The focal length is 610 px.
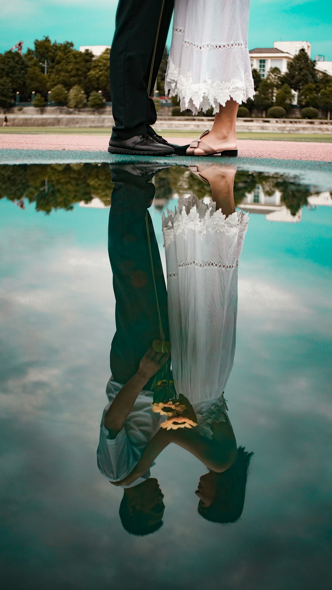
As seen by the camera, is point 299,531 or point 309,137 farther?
point 309,137

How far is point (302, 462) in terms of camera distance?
1.04 ft

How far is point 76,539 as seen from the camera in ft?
0.84

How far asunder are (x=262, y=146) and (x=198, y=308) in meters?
3.25

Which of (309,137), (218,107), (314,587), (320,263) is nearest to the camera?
(314,587)

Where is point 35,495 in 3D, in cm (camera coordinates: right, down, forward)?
(-6, 9, 29)

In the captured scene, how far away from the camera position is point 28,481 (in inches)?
11.7

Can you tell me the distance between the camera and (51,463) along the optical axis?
1.03 ft

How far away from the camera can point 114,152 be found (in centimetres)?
250

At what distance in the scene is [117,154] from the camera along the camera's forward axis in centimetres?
251

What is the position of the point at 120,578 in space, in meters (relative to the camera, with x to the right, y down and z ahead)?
(-0.02, 0.11, 0.24)

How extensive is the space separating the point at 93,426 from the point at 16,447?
46mm

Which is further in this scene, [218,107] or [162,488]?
[218,107]

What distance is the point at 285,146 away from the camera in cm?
368

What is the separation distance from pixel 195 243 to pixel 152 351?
0.42 m

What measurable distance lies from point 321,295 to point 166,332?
21 centimetres

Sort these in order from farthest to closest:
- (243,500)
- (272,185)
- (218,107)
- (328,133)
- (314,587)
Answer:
(328,133) > (218,107) > (272,185) > (243,500) > (314,587)

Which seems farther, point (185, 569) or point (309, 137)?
point (309, 137)

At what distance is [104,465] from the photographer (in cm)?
32

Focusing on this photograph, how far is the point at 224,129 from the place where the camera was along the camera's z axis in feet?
7.89

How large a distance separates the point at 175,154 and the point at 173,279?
1.88m

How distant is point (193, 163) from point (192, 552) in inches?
78.0

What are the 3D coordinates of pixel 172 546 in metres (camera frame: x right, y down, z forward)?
(0.00, 0.11, 0.25)
